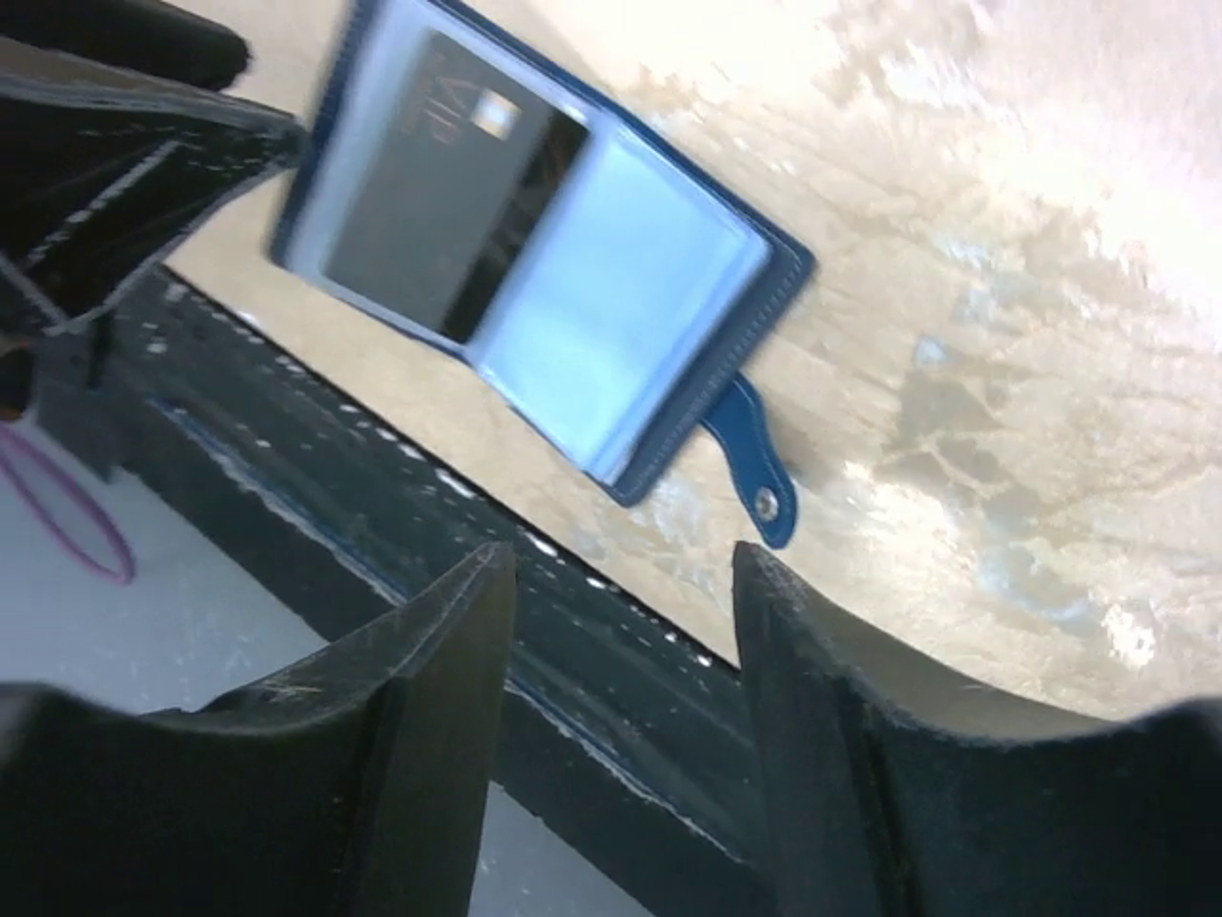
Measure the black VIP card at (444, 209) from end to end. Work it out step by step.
Physical span ≈ 8.5 cm
Opposite edges: (395, 309), (510, 79)
Span in pixels = √((510 − 395)² + (309 − 79)²) = 257 px
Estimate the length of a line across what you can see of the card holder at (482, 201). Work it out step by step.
Physical span ≈ 16.1 cm
Opposite edges: (323, 96), (761, 403)
Span in pixels = √((761 − 323)² + (403 − 96)²) = 535 px
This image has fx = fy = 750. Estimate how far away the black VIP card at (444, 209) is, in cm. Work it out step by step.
Depth = focal length × physical span ÷ span in pixels = 750 × 8.5 ÷ 257 = 24.8 cm
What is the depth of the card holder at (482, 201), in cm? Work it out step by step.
Depth = focal length × physical span ÷ span in pixels = 750 × 16.1 ÷ 535 = 22.6 cm
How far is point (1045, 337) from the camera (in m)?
0.194
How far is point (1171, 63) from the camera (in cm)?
17.0
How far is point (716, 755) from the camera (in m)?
0.268
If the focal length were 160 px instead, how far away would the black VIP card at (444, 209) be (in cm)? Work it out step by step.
Depth = focal length × physical span ÷ span in pixels = 160 × 8.5 ÷ 257 = 5.3 cm
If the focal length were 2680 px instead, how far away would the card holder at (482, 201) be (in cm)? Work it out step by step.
Depth = focal length × physical span ÷ span in pixels = 2680 × 16.1 ÷ 535 = 80.7 cm
